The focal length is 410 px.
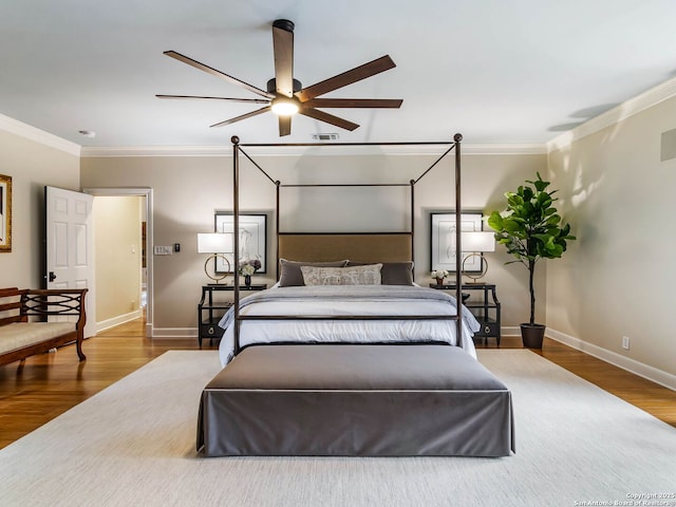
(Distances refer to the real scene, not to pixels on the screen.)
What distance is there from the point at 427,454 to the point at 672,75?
11.9ft

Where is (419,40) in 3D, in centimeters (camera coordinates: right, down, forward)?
(57, -147, 287)

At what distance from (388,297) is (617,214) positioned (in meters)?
2.61

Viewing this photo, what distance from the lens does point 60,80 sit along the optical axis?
350 centimetres

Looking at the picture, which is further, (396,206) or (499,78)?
(396,206)

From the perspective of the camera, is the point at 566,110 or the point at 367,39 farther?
the point at 566,110

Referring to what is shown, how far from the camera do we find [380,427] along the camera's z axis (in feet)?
7.61

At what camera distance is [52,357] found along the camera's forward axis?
4.65m

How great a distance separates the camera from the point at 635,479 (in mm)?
2127

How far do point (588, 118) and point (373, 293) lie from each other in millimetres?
3184

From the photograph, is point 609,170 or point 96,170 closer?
point 609,170

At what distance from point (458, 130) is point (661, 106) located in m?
1.94

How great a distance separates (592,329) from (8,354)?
5.82 meters

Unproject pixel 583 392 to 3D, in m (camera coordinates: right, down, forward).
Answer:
(2.02, 1.14, 3.41)

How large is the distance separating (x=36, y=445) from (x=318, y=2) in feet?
10.3

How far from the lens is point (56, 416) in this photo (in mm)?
2979

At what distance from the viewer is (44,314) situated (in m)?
4.53

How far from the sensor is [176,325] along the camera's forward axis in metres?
5.70

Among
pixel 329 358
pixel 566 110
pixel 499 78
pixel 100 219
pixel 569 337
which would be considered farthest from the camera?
pixel 100 219

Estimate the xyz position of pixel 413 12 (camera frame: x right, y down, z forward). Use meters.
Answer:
(0.46, -1.47, 2.52)

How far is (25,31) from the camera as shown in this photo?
271 centimetres

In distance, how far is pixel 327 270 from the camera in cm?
478

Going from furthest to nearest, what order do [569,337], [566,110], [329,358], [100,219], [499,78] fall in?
[100,219] → [569,337] → [566,110] → [499,78] → [329,358]
